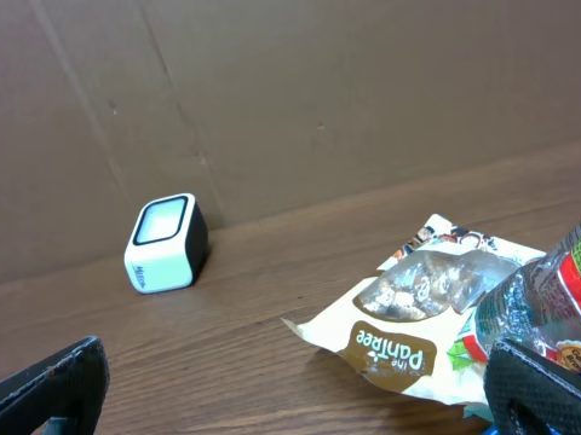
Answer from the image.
<question>Estimate the true distance between the spot at x=107, y=204 and the cream bag at x=419, y=317. Give it in inches. Leave out the unit.</question>
<answer>21.4</answer>
<question>The cream bag at x=419, y=317 — depth, in inches? Leave out the unit.</question>
<answer>12.3</answer>
<question>Tell me which of the spot at x=107, y=204 and the spot at x=343, y=249 sits nearer to the lens.</question>
<answer>spot at x=343, y=249</answer>
